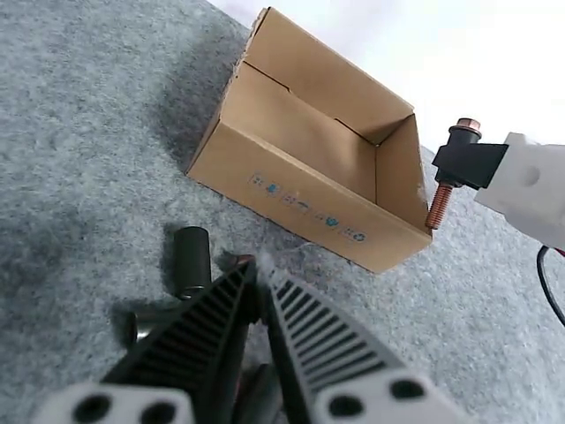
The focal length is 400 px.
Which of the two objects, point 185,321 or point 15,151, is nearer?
point 185,321

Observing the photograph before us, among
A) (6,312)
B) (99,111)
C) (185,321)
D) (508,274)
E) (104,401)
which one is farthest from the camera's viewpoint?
(508,274)

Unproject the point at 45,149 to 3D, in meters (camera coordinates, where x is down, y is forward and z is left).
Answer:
(-0.031, 0.198, 0.118)

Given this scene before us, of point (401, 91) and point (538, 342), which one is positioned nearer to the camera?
point (538, 342)

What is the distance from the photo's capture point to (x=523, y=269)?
0.416m

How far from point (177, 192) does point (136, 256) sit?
0.049m

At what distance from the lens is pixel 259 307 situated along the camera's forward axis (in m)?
0.115

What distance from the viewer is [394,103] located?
346 millimetres

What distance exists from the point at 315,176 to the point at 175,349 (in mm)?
147

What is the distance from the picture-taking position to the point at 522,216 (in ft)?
0.619

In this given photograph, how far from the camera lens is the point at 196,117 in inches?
10.70

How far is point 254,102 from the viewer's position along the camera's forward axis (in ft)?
1.041

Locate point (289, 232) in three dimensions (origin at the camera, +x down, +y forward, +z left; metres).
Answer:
(0.014, 0.260, -0.004)

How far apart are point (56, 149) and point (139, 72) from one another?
90 millimetres

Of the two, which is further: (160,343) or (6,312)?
(6,312)

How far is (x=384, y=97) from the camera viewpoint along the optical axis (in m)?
0.344

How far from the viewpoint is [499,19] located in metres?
0.348

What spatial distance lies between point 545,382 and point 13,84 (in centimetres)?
42.5

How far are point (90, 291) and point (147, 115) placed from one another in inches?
4.75

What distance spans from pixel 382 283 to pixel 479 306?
0.108 metres

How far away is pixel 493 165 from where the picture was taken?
20.7 cm

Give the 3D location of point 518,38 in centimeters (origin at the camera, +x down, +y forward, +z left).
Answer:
(-15.6, 35.8, -21.1)

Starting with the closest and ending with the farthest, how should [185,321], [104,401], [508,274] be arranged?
[104,401] < [185,321] < [508,274]
